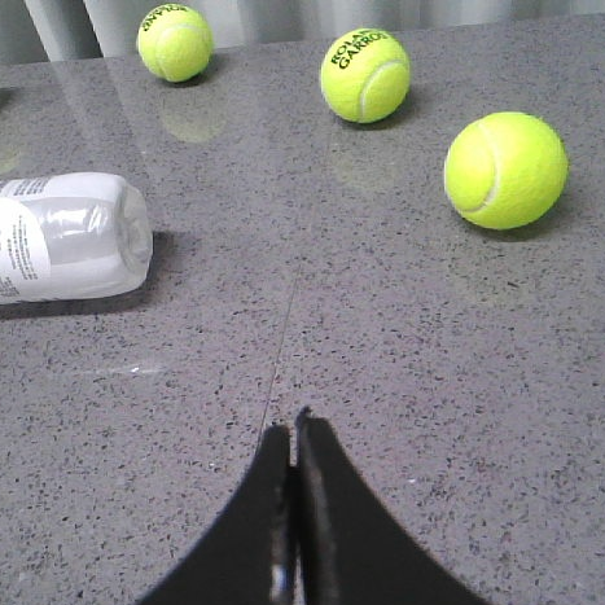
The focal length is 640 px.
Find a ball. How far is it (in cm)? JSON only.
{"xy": [507, 165], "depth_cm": 34.7}
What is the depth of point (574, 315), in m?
0.331
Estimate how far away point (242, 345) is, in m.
0.352
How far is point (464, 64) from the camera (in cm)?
54.9
